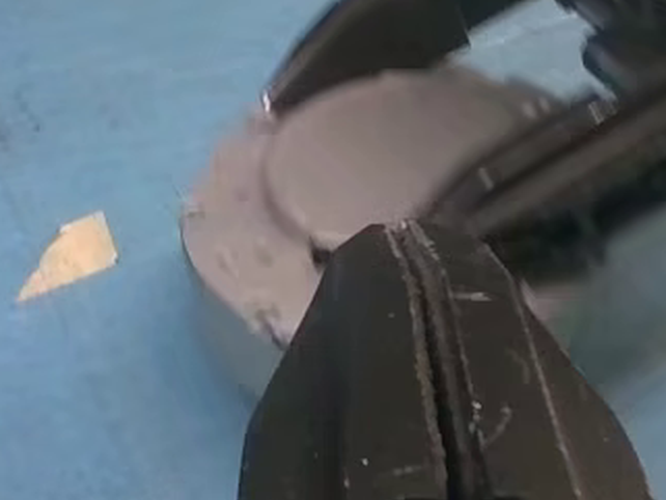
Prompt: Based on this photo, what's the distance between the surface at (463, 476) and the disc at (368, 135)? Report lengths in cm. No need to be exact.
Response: 12 cm.

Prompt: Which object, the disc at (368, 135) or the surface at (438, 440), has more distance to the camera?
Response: The disc at (368, 135).

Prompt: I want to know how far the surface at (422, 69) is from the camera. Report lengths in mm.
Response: 190 mm.

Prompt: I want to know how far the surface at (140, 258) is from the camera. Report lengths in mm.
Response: 226 mm.

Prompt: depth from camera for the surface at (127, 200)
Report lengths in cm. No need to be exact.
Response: 25 cm.

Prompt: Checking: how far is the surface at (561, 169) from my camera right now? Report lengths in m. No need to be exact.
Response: 0.13 m.

